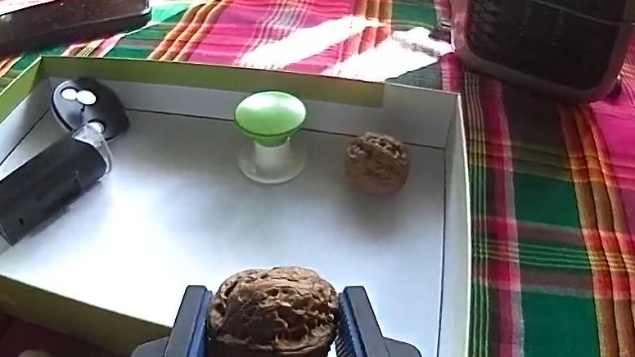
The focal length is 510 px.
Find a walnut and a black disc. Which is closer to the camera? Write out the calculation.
Walnut: pixel (378, 160), depth ≈ 21.9 cm
Black disc: pixel (87, 107), depth ≈ 26.5 cm
Comparison: 21.9 < 26.5
Closer to the camera: walnut
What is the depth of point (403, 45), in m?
0.33
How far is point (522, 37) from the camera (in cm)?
26.8
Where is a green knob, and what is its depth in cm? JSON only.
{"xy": [272, 132], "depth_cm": 22.1}
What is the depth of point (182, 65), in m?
0.26
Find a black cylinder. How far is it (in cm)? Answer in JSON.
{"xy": [49, 185], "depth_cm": 21.6}
